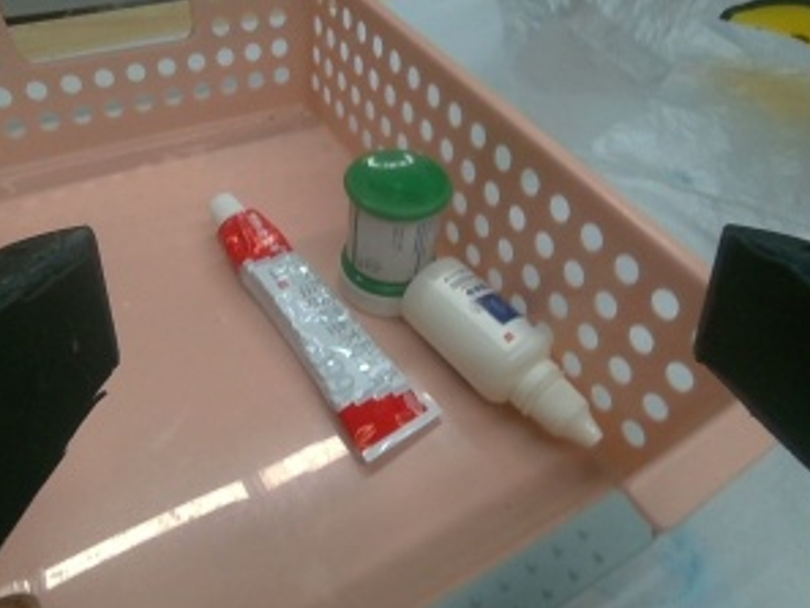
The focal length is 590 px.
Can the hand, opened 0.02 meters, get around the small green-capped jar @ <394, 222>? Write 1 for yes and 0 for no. 0
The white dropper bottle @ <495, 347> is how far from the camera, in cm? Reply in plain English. The estimated depth of the white dropper bottle @ <495, 347> from the camera is 20.0 centimeters.
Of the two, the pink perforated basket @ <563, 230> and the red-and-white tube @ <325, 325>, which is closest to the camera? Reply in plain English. In this photo, of the pink perforated basket @ <563, 230> and the red-and-white tube @ <325, 325>, the one closer to the camera is the pink perforated basket.
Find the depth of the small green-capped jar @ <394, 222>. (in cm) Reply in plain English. In camera coordinates, the small green-capped jar @ <394, 222> has a depth of 20.7 centimeters.
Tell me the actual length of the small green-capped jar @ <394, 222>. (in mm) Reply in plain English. Measured along its longest side, the small green-capped jar @ <394, 222> is about 56 millimeters.
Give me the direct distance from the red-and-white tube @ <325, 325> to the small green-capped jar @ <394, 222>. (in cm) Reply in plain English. From the red-and-white tube @ <325, 325> to the small green-capped jar @ <394, 222> it is 4.7 centimeters.
